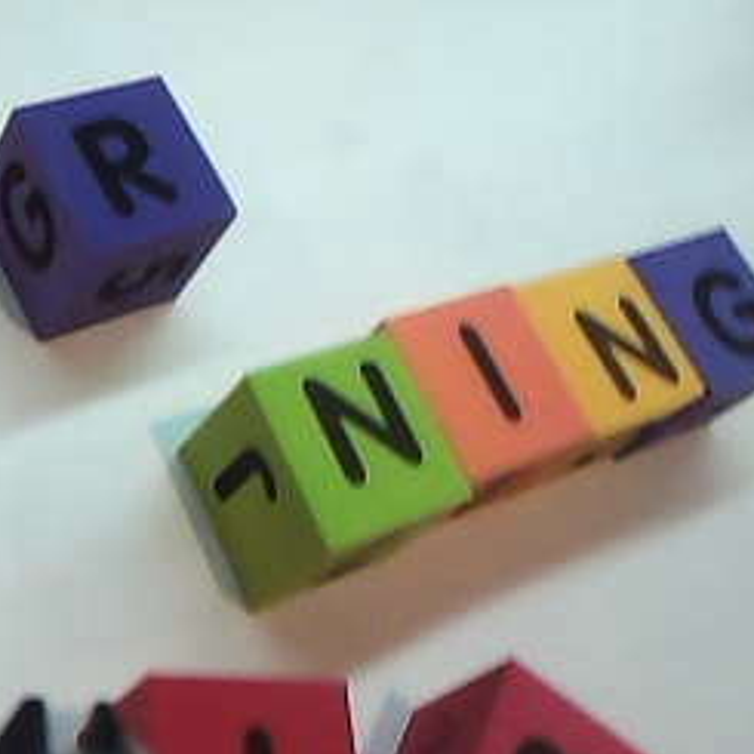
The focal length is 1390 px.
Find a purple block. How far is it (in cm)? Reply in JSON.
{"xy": [703, 284], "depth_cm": 45.4}
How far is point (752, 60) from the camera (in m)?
0.622
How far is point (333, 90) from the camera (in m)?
0.510
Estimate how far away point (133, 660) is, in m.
0.366
